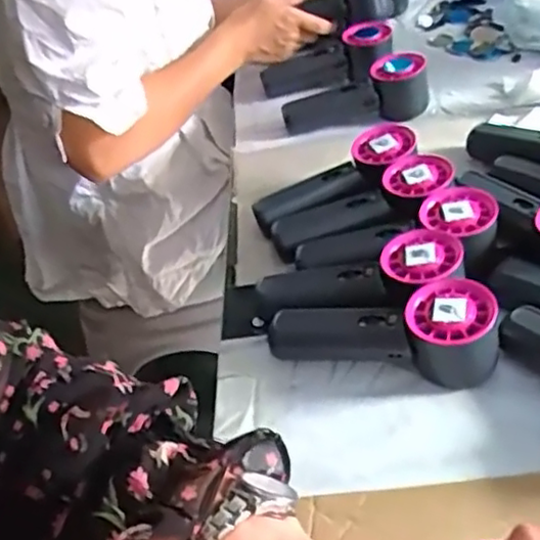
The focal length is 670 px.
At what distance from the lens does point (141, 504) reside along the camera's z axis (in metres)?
0.278

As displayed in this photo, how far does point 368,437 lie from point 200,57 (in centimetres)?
52.7

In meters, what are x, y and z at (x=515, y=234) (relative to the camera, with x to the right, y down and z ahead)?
(0.199, -0.028, 0.539)

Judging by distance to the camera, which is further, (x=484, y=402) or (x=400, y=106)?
(x=400, y=106)

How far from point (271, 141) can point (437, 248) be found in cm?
31.3

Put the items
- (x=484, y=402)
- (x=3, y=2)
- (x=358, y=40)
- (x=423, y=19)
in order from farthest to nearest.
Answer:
(x=423, y=19) → (x=358, y=40) → (x=3, y=2) → (x=484, y=402)

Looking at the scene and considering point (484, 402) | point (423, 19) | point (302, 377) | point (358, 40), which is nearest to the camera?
point (484, 402)

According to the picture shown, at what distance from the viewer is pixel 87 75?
25.16 inches

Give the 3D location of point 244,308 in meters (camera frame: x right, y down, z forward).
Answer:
(-0.020, 0.031, 0.543)

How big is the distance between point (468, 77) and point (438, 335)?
0.465 meters

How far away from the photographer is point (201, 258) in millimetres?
855

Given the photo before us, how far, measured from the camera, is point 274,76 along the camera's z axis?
831 millimetres

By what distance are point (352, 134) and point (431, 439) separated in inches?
15.59

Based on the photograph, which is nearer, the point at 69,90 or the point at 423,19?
the point at 69,90

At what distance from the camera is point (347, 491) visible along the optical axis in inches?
16.03

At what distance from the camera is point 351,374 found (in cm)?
47.6

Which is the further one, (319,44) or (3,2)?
(319,44)

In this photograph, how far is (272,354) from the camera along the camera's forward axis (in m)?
0.493

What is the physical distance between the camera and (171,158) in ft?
2.757

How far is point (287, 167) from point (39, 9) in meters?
0.275

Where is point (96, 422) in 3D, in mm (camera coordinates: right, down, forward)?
(-78, 69, 304)

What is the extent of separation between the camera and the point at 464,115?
724 mm

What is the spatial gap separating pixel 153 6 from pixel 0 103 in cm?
114.9
